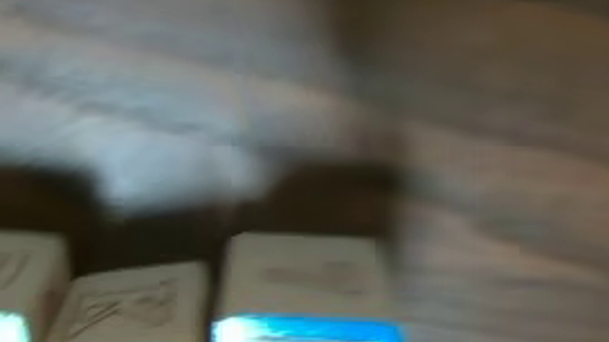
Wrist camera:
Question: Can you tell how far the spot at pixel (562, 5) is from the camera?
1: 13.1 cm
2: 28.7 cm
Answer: 1

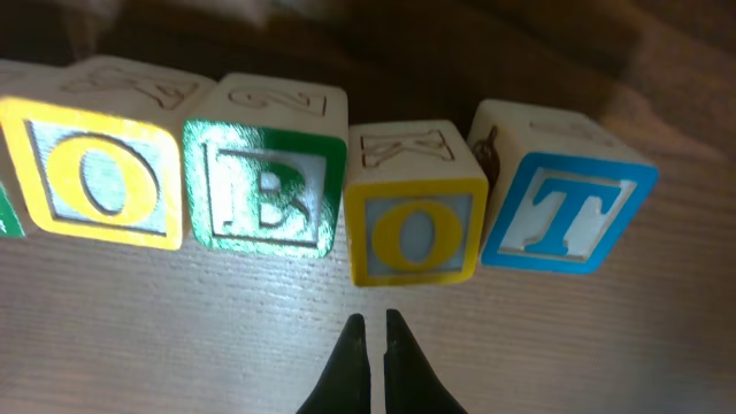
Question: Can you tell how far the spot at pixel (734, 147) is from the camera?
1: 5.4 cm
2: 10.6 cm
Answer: 2

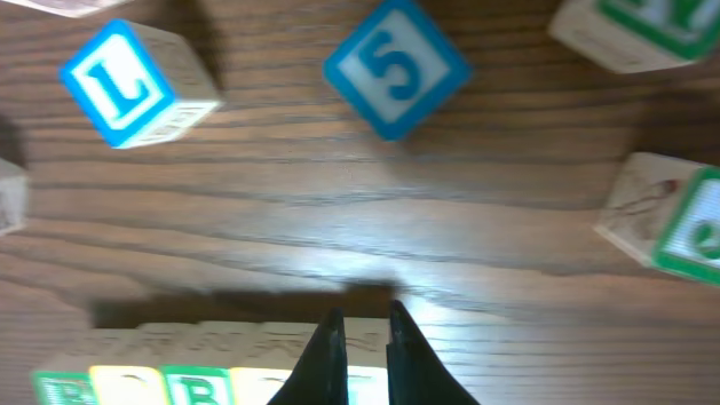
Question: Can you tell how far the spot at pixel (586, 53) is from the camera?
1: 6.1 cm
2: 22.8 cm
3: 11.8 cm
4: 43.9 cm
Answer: 3

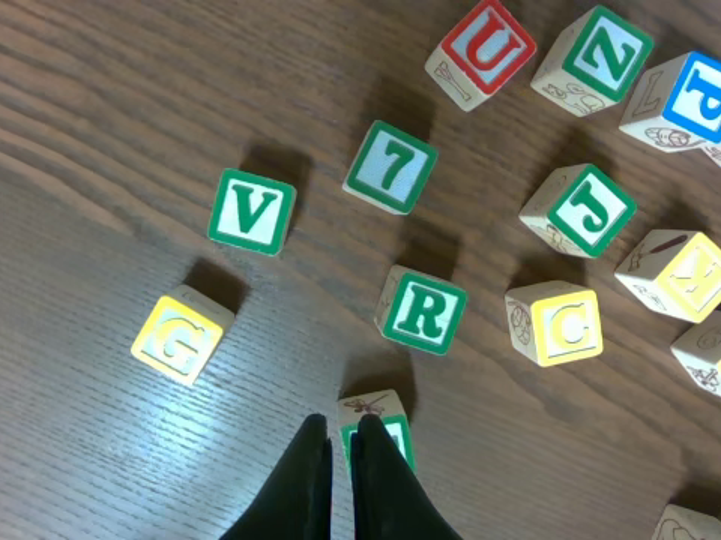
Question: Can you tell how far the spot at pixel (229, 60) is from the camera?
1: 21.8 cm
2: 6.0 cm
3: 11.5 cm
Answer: 1

